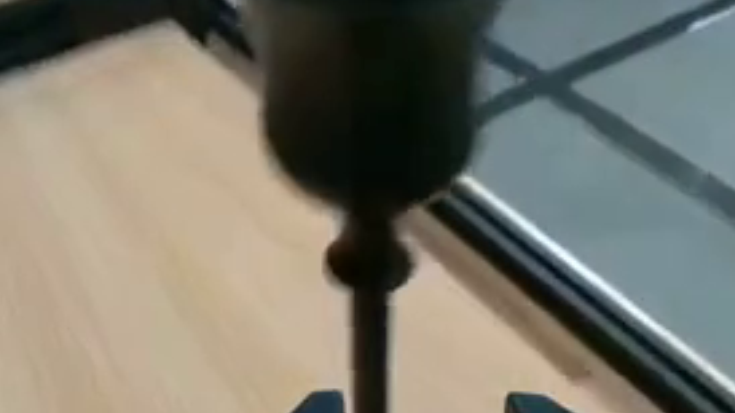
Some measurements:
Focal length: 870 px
Camera-to-surface at x=156, y=331 range?
1. 0.27 m 2. 0.17 m
1
Where along the depth axis is the surface at x=559, y=218, counting from the camera?
1. 0.39 m 2. 0.19 m 3. 0.83 m 4. 1.77 m
4
Taking depth into account, what's the distance between the surface at x=559, y=218 and the surface at x=328, y=116?
1. 2.78 m 2. 1.73 m 3. 4.47 m
2
Determine the distance from the surface at x=618, y=12 to the surface at x=156, y=331.
1. 2.29 m 2. 0.51 m 3. 0.84 m 4. 1.39 m
1
